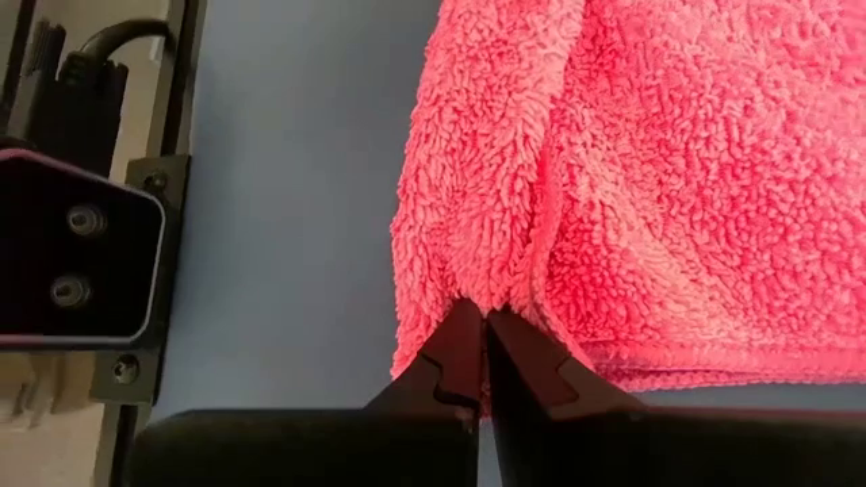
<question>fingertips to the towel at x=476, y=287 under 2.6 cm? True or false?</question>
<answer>True</answer>
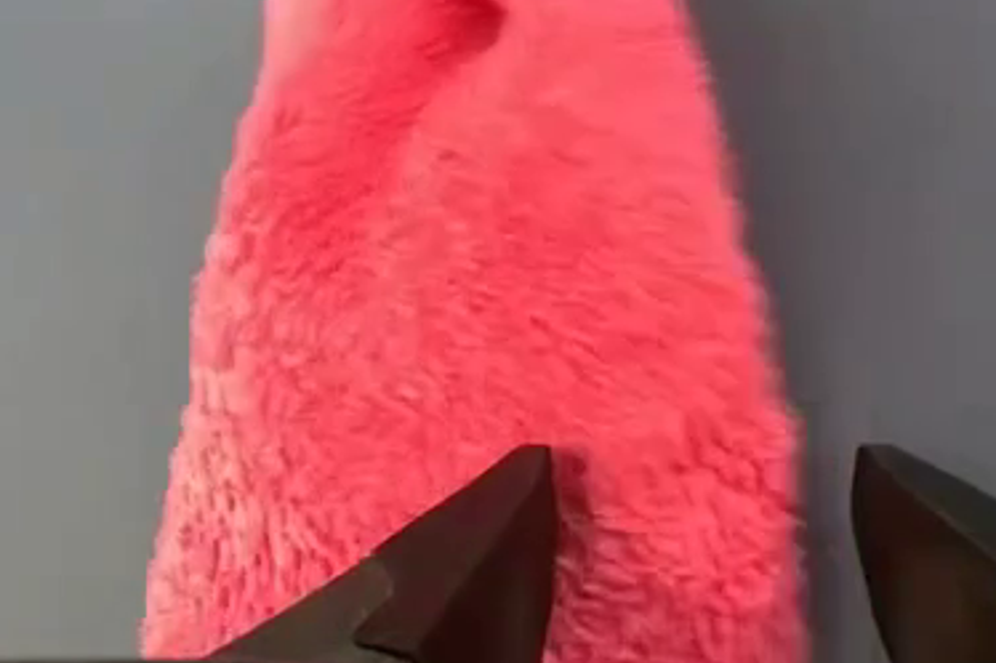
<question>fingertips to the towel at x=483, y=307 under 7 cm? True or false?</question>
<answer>True</answer>
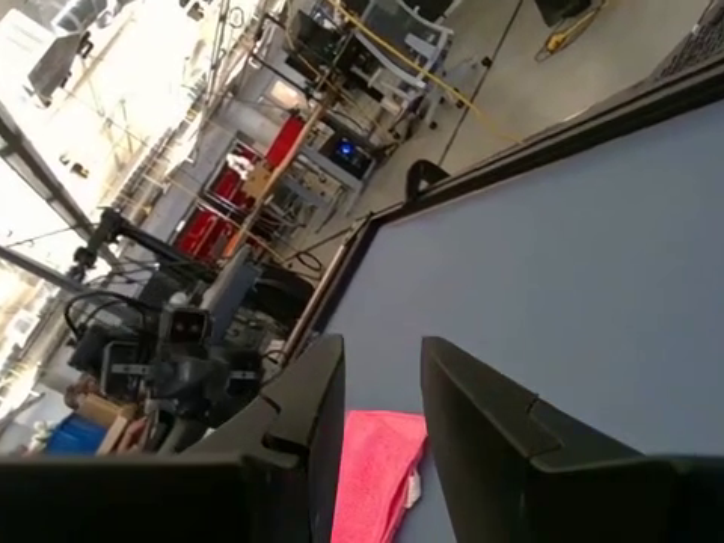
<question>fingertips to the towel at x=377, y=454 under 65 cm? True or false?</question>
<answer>True</answer>
